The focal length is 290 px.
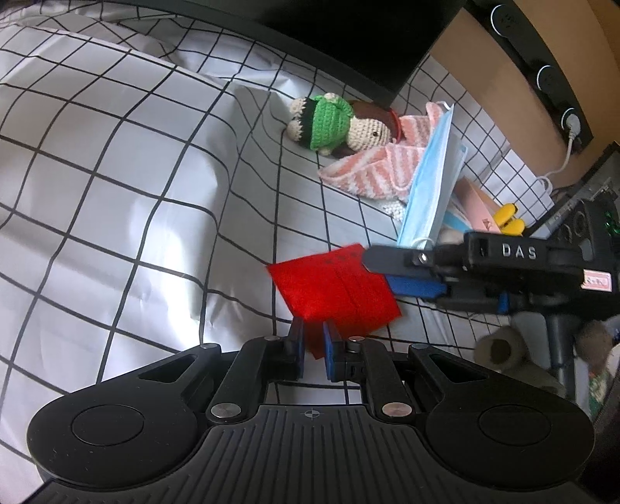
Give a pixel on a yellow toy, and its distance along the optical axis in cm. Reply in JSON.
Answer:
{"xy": [509, 218], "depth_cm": 41.7}

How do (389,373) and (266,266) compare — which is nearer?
(389,373)

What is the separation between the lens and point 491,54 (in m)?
0.318

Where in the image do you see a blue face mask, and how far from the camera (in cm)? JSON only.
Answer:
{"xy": [430, 186], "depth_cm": 24.7}

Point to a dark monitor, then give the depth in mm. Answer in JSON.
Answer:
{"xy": [348, 35], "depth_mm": 218}

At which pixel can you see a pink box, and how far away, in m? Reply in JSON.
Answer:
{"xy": [476, 205], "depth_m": 0.378}

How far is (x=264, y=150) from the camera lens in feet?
0.782

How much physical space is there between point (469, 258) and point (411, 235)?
0.388 feet

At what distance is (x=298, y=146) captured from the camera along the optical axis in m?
0.293

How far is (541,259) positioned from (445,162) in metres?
0.170

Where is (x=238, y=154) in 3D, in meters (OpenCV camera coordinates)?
(-0.054, -0.074, 0.194)

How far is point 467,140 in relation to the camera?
0.429m

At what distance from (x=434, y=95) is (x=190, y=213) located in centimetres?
42.3

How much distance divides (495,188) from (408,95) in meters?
0.292

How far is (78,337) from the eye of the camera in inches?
3.60

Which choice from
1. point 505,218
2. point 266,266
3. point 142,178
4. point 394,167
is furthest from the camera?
point 505,218

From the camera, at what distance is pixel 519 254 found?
0.413 feet

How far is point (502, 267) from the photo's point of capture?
0.128 m

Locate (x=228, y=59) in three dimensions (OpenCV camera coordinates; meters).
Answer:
(-0.100, -0.234, 0.270)

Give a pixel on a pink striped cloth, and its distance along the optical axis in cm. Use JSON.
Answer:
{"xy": [371, 170], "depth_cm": 27.8}

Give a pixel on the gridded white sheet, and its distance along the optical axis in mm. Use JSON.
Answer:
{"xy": [116, 174], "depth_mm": 125}

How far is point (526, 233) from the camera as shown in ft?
1.793

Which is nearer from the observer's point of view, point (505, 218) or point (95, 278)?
point (95, 278)
